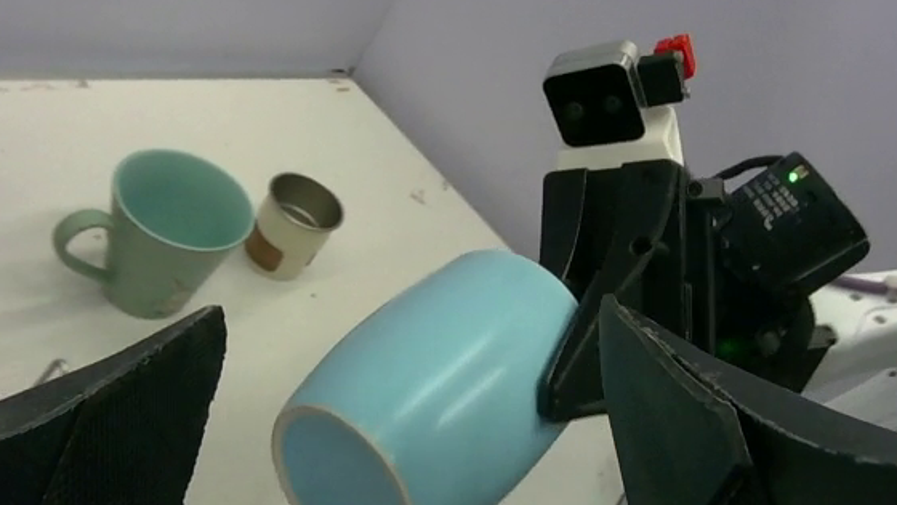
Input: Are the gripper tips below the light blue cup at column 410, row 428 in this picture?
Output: Nope.
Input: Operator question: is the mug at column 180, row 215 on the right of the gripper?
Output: nope
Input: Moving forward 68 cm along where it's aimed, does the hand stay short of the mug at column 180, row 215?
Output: nope
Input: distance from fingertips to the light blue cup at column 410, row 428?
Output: The gap is 4.5 cm.
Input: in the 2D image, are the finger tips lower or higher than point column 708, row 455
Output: The finger tips are higher in the 2D image.
